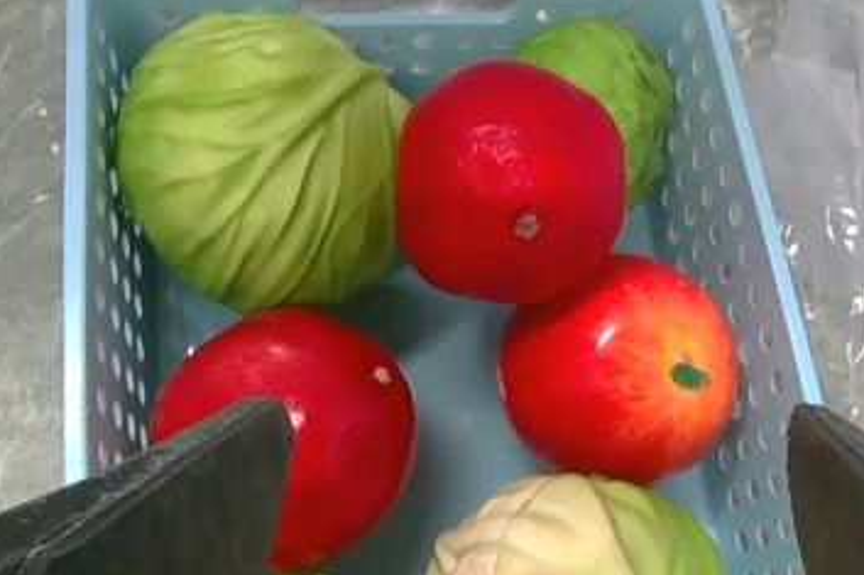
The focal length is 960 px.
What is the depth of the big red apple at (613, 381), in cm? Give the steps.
Actual size: about 7.4 cm
Edge pixels: (521, 435), (723, 318)
Size in pixels = sqrt((723 - 521)^2 + (435 - 318)^2) = 233 px
Depth = focal length * actual size / size in pixels = 960 * 7.4 / 233 = 30.5 cm
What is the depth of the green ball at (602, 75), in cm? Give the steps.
Actual size: about 5.8 cm
Edge pixels: (563, 25), (662, 152)
Size in pixels = sqrt((662 - 563)^2 + (152 - 25)^2) = 161 px
Depth = focal length * actual size / size in pixels = 960 * 5.8 / 161 = 34.6 cm
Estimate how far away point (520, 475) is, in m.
0.344
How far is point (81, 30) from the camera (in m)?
0.277
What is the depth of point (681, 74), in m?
0.356
